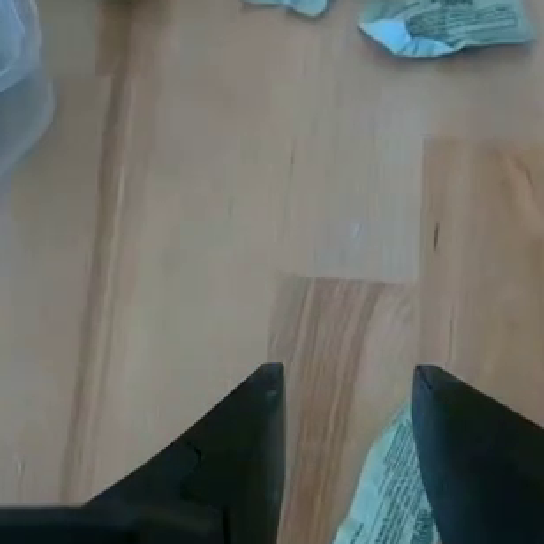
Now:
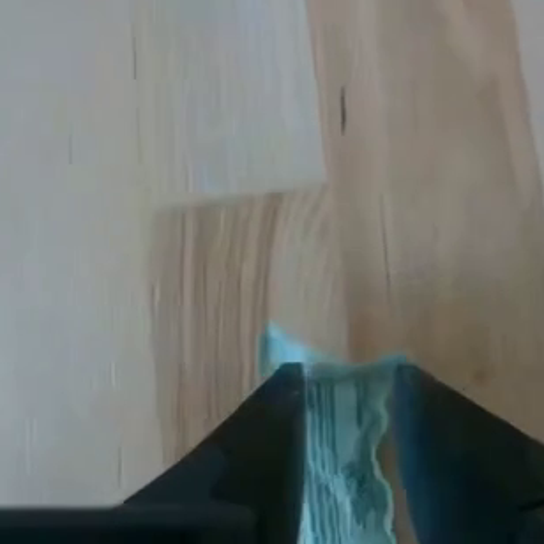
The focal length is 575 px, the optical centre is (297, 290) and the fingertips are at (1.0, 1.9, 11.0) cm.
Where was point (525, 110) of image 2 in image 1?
out of view
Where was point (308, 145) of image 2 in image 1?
[408, 254]
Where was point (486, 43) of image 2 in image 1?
[540, 214]
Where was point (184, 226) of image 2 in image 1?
[307, 290]
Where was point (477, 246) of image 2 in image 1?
[513, 351]
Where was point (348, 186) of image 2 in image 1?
[432, 289]
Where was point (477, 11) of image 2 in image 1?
[537, 192]
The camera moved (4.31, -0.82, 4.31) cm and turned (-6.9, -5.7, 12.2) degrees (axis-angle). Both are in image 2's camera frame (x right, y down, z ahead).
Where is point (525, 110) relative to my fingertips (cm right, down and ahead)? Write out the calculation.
In image 1: out of view, so can't triangulate
Estimated depth: about 11.8 cm
Right of the camera = (x - centre x) * depth / focal length = (525 - 297) * 11.8 / 575 = 4.7 cm
Down from the camera = (y - centre y) * depth / focal length = (110 - 290) * 11.8 / 575 = -3.7 cm
From the fingertips = (right, down, depth) - fingertips = (4.7, -3.7, 11.8) - (1.0, 1.9, 11.0) = (3.7, -5.6, 0.8) cm
Would closing now pinch that exact spot? no
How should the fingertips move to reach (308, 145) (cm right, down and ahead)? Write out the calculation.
In image 1: (408, 254)
Lens distortion: small
With the camera's turn undone = (408, 254) rotated by (6.9, 5.7, -12.2) degrees = (453, 152)
Disparity in x = 453 - 308 = 145 px
Pixels from centre = 453 - 297 = 156 px
Depth = (focal length * move right - pixels from centre * move ahead) / disparity = (575 * 4.31 - 156 * 4.31) / 145 = (2478.25 - 672.36) / 145 = 1805.89 / 145 = 12.5 cm
Right of the camera = (x - centre x) * depth / focal length = (308 - 297) * 12.5 / 575 = 0.2 cm
Down from the camera = (y - centre y) * depth / focal length = (145 - 290) * 12.5 / 575 = -3.2 cm
From the fingertips = (right, down, depth) - fingertips = (0.2, -3.2, 12.5) - (1.0, 1.9, 11.0) = (-0.8, -5.1, 1.5) cm
Would closing now pinch that exact spot? no
